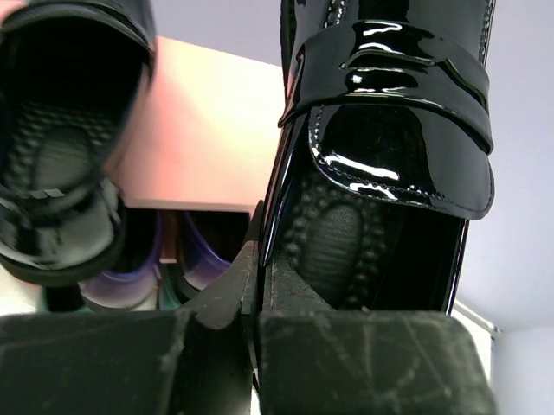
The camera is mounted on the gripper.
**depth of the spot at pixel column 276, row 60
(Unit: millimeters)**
It's about 557 millimeters away.

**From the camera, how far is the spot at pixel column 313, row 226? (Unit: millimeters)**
It's 149 millimeters away.

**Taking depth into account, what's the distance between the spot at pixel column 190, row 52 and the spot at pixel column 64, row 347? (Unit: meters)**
0.36 meters or so.

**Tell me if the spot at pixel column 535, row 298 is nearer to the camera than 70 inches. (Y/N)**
Y.

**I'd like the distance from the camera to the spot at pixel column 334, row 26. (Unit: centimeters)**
Estimated at 11 centimeters.

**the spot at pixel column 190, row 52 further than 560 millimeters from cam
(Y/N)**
N.

